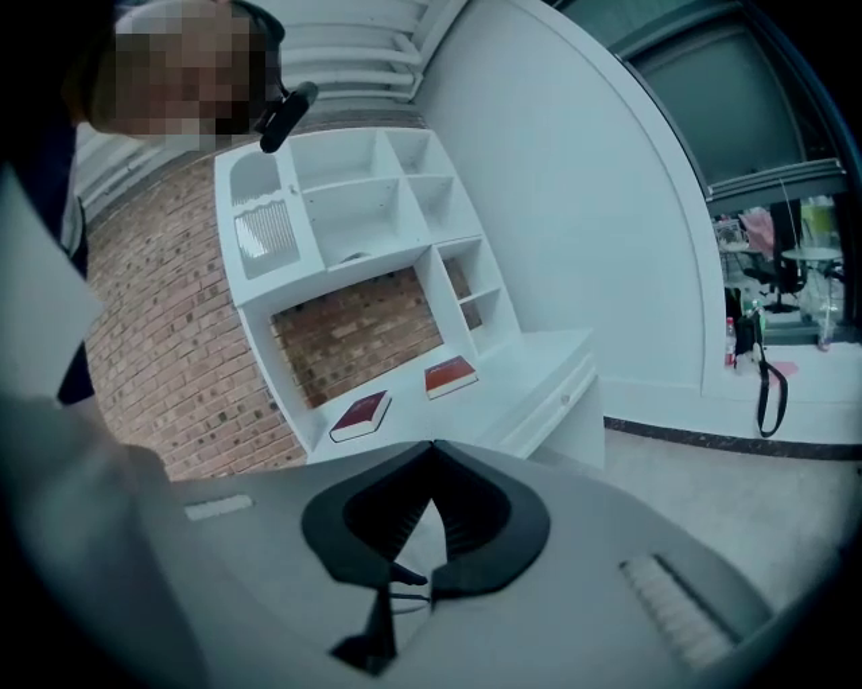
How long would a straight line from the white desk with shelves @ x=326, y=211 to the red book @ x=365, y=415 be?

It comes to 31.6 inches.

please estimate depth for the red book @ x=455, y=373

Around 26.7 inches.

